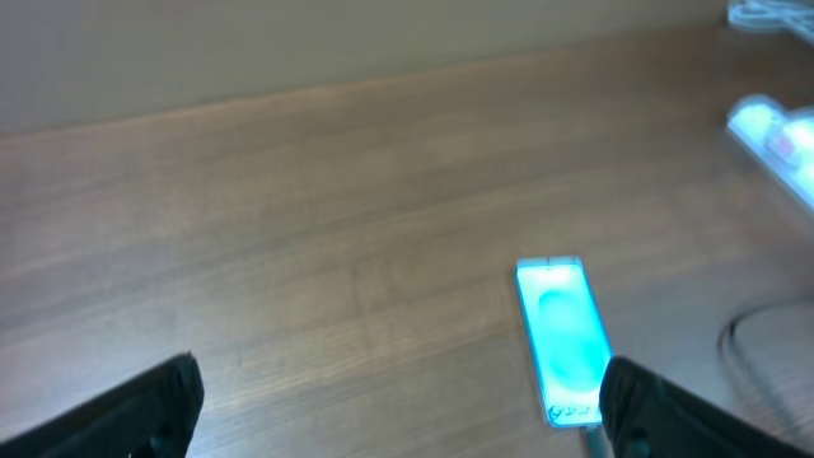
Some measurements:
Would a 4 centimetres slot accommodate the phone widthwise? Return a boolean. false
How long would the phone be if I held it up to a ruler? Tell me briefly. Roughly 15.3 centimetres.
